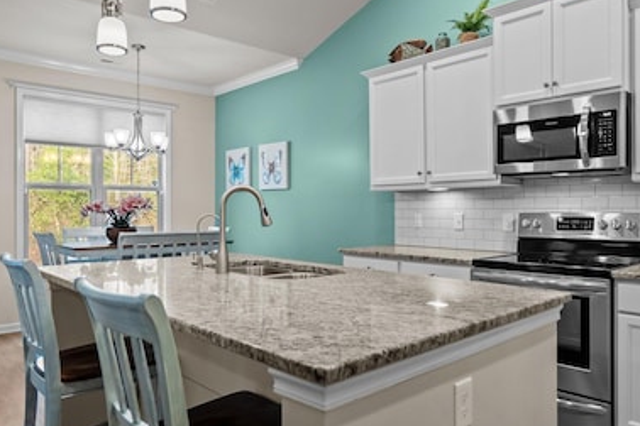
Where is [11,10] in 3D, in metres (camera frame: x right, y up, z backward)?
(-2.40, 1.58, -4.20)

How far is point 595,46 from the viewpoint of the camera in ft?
8.66

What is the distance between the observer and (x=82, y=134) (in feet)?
18.8

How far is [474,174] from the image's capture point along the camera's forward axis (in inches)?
131

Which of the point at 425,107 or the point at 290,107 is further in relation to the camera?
the point at 290,107

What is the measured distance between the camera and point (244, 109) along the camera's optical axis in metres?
6.13

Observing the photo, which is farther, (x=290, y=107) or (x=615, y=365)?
(x=290, y=107)

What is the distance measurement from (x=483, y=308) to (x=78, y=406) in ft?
6.89

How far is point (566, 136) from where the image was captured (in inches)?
110

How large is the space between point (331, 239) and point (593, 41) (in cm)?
285

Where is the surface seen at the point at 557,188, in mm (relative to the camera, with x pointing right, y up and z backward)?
(1472, 152, -3171)

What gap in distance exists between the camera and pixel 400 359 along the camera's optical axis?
3.43 feet

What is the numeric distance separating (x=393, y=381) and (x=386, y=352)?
10 centimetres

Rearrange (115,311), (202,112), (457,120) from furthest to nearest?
(202,112) → (457,120) → (115,311)

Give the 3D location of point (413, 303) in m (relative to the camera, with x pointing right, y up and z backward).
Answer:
(0.27, -0.26, -1.50)

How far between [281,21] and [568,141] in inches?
106

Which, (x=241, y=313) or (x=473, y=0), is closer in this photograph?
(x=241, y=313)

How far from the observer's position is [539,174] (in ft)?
9.82

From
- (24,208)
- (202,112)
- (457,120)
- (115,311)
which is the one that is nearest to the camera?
(115,311)

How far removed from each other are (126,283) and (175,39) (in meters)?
3.51

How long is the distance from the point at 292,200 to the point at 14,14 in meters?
2.82

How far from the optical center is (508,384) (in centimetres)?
143

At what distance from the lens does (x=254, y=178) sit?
597 centimetres
